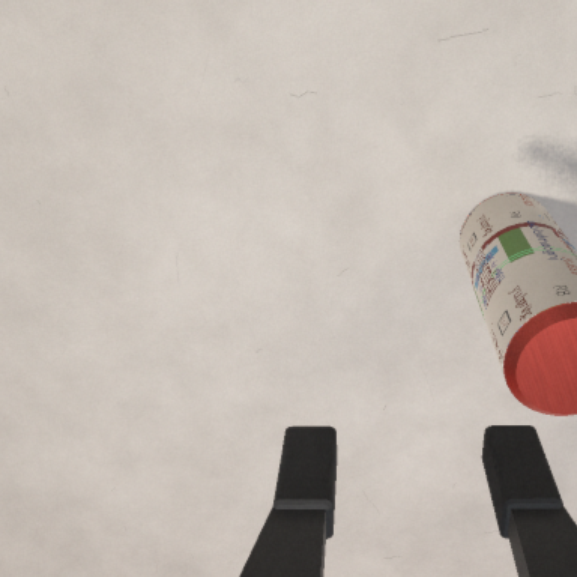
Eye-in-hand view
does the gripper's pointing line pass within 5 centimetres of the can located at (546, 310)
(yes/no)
no
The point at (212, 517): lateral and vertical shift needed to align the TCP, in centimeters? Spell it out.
left by twelve centimetres and down by twenty-nine centimetres
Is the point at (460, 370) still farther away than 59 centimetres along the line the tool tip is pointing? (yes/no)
no
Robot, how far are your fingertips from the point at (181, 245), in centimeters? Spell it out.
twenty-nine centimetres
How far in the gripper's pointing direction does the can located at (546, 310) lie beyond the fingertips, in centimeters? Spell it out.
twelve centimetres
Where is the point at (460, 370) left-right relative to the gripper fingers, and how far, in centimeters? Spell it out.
right by five centimetres
